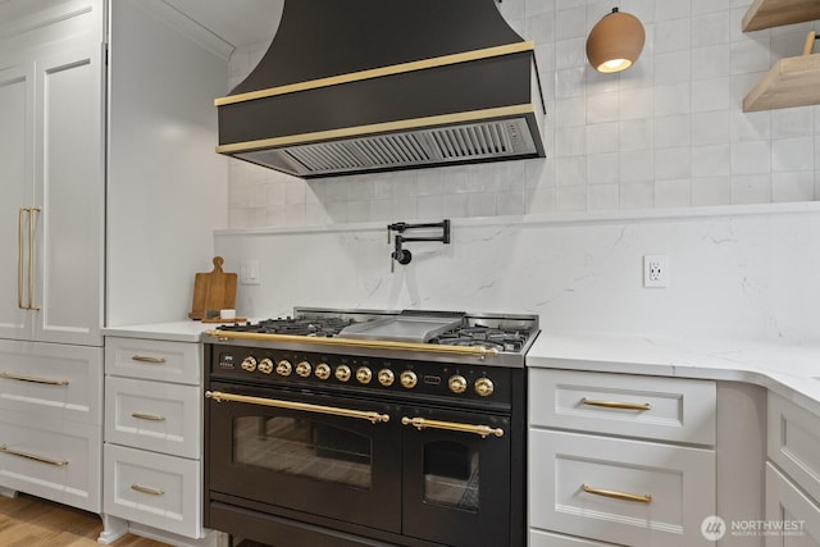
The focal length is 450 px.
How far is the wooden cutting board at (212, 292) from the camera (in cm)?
220.6
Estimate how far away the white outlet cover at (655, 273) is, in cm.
168.0
